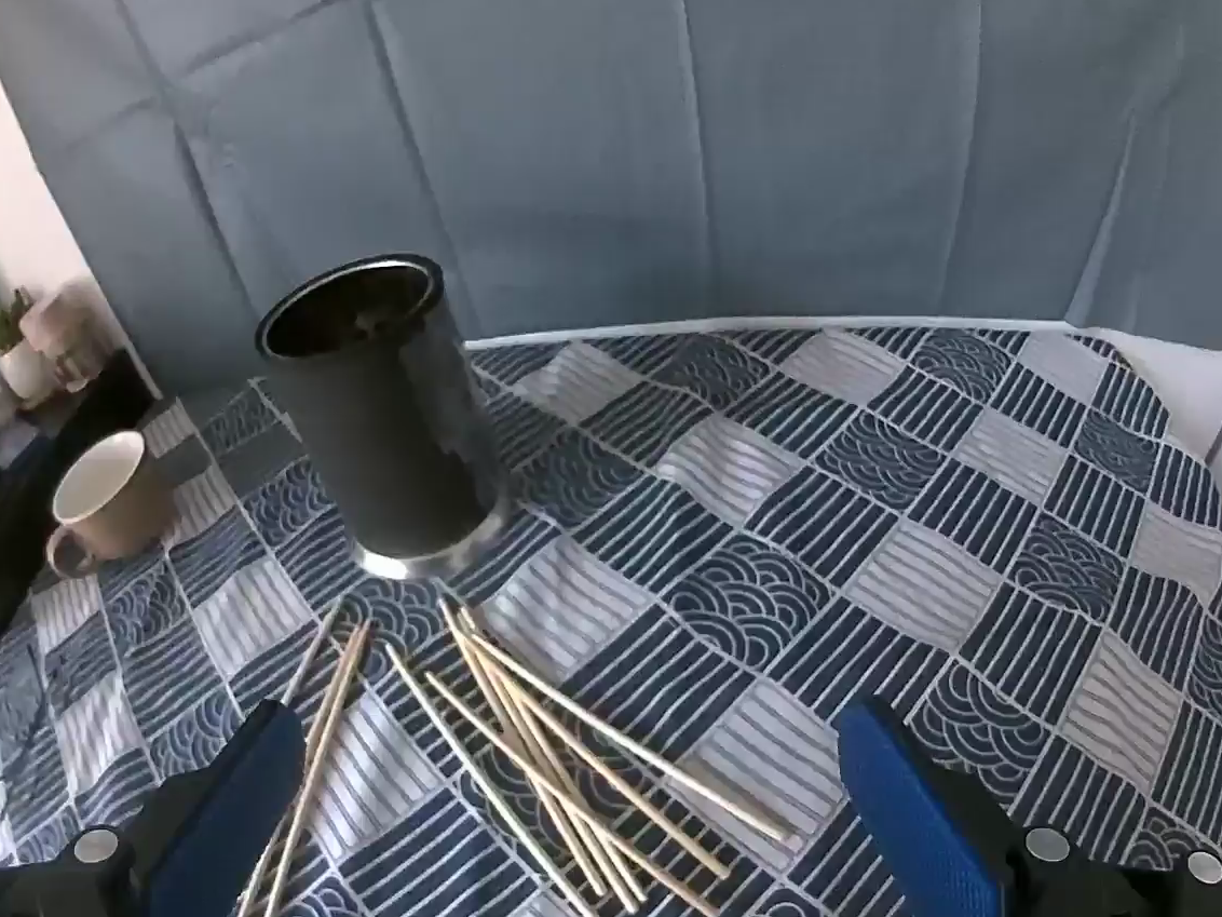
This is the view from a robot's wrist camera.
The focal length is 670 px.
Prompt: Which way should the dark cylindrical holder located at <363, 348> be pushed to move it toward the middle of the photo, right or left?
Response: right

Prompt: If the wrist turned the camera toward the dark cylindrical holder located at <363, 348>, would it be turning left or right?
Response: left

